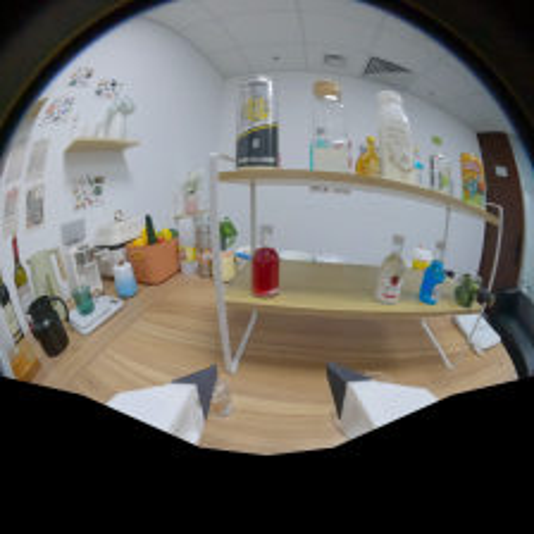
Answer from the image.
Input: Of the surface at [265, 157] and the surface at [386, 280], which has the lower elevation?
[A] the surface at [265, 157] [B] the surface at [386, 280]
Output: [B]
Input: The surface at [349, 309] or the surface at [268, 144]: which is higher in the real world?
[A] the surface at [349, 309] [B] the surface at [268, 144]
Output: [B]
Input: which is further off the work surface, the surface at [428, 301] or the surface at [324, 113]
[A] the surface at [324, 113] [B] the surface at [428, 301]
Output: [A]
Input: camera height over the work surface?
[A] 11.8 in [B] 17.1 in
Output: [A]
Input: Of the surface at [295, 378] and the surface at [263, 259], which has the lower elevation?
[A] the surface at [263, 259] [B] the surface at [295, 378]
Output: [B]
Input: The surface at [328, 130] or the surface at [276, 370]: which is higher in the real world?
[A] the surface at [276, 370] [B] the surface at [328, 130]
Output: [B]
